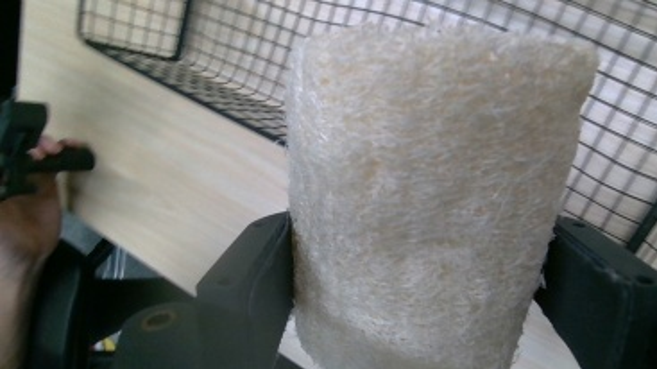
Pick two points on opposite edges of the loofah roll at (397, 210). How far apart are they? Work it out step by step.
True size ≈ 5.4 cm
Endpoints: (288, 190), (549, 238)
Size in the image = √((549 - 288)² + (238 - 190)²) = 265 px
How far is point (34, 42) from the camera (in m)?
0.390
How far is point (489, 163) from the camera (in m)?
0.065
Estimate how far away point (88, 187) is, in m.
0.396
